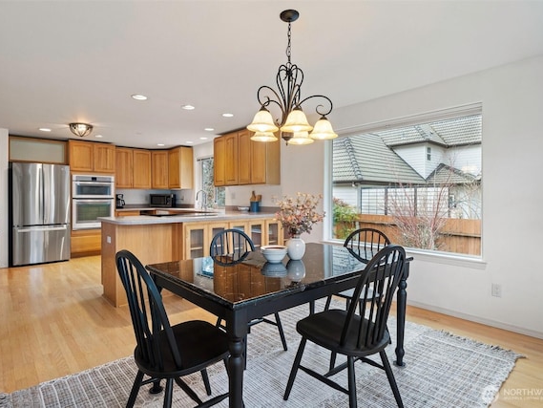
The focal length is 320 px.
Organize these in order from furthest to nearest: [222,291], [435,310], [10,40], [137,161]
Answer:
[137,161], [435,310], [10,40], [222,291]

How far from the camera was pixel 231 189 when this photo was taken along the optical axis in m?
5.90

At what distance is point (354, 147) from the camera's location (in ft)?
13.1

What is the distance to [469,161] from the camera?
310 cm

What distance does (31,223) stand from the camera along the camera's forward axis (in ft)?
17.0

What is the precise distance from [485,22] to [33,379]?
3659 mm

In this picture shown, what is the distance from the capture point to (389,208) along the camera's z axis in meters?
3.67

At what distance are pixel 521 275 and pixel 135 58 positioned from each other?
361cm

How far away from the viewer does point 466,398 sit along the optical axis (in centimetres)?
184

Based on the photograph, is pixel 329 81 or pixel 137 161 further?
pixel 137 161

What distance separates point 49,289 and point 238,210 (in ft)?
9.57

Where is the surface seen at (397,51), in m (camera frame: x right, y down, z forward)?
(0.95, -1.16, 2.46)

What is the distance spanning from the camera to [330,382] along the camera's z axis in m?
1.59

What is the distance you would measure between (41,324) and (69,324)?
0.25 m

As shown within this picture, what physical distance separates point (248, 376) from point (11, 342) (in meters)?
1.94

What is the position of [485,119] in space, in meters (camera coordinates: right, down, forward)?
(1.88, -0.74, 2.87)

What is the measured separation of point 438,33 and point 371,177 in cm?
184

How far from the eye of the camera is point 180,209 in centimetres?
636

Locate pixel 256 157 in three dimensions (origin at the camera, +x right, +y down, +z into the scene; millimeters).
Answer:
(-228, -688, 4711)

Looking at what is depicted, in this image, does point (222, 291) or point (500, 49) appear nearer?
point (222, 291)

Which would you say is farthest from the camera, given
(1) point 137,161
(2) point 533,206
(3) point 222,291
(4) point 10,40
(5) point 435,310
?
(1) point 137,161

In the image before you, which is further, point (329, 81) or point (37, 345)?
point (329, 81)

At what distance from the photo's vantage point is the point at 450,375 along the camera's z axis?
207 cm
